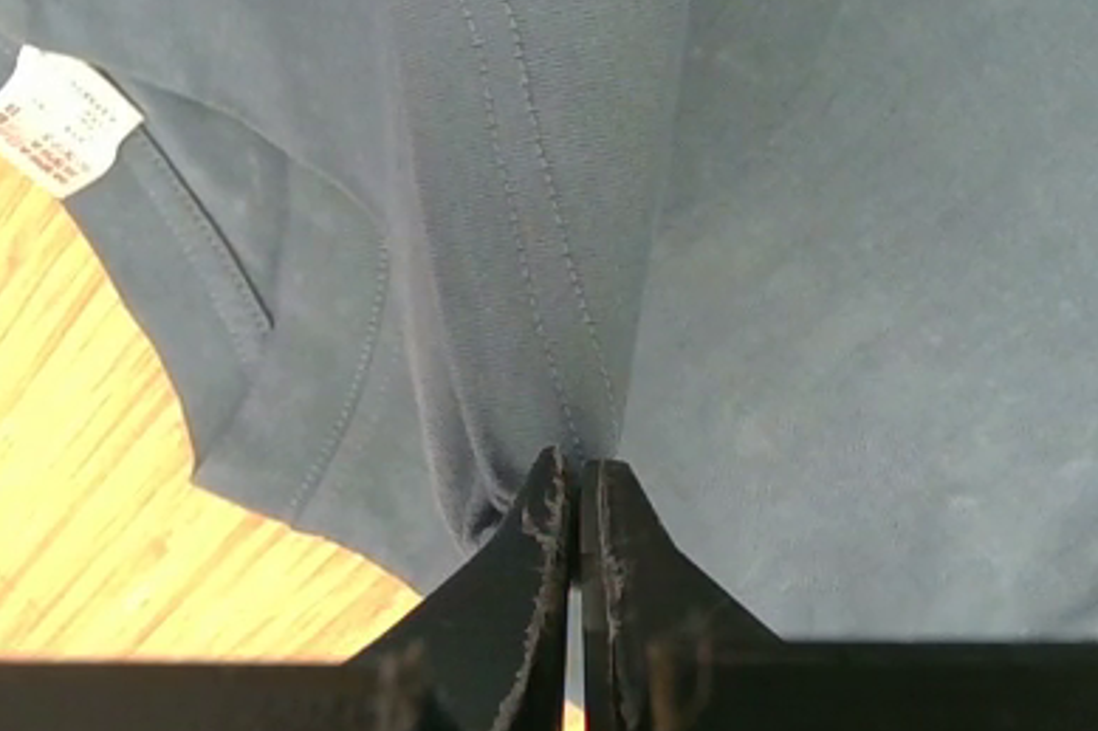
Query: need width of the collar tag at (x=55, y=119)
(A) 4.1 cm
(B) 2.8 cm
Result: (B)
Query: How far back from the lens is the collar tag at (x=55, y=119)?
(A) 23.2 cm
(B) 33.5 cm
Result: (A)
